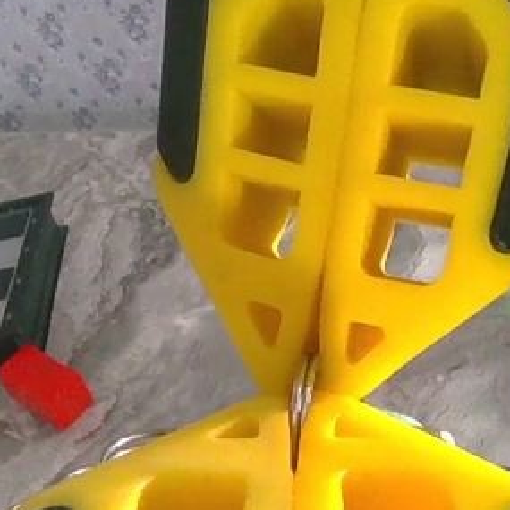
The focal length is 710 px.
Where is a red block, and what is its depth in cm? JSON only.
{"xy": [51, 389], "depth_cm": 46.5}
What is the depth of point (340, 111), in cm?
8.5
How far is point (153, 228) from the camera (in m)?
0.638
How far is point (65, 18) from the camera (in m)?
0.838
